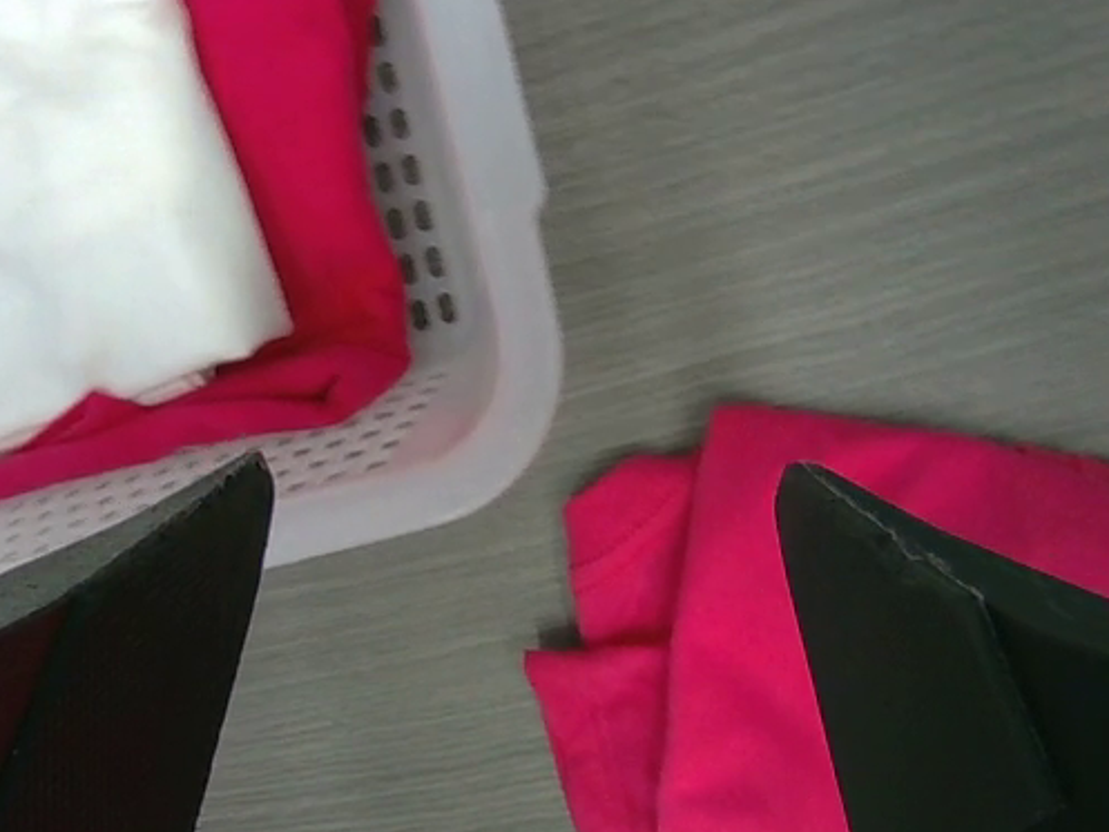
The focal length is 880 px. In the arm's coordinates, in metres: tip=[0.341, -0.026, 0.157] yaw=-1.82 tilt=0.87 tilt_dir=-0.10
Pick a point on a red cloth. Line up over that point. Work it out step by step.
Red cloth: pixel (679, 717)
Where the gripper would land: (607, 411)
Gap right in the picture ≈ 0.024 m
Gap up in the picture ≈ -0.087 m
Picture right, in the arm's axes = (cos(yaw), sin(yaw)) = (cos(-1.82), sin(-1.82)) = (-0.247, -0.969)
Picture up, in the arm's axes = (-sin(yaw), cos(yaw)) = (0.969, -0.247)
Move = gap right × picture right + gap up × picture up = 0.024 × (-0.247, -0.969) + (-0.087) × (0.969, -0.247) = (-0.090, -0.002) m
Target = tip + move = (0.341, -0.026) + (-0.090, -0.002) = (0.251, -0.028) m
Length of the move = √((-0.090)² + (-0.002)²) = 0.090 m
Lined up to begin with (within 0.02 m)? 0.090 ≥ 0.02, so no
